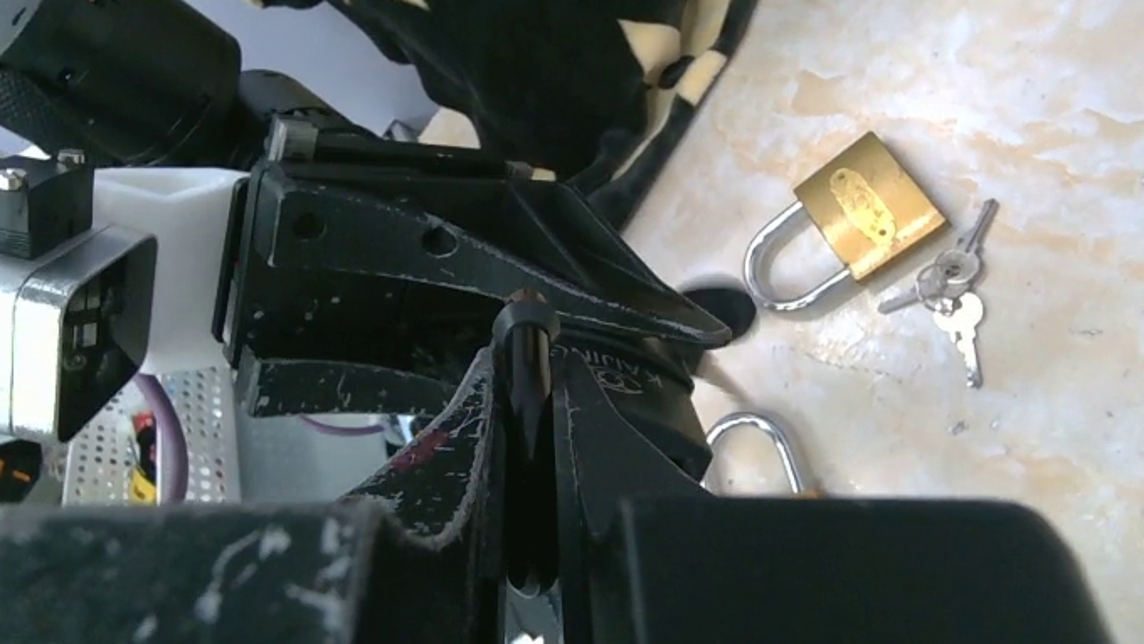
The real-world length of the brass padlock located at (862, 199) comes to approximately 10 centimetres.
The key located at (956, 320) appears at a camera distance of 33 centimetres.
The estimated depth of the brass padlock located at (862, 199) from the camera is 36 centimetres.
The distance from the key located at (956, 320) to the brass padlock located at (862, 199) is 7 centimetres.
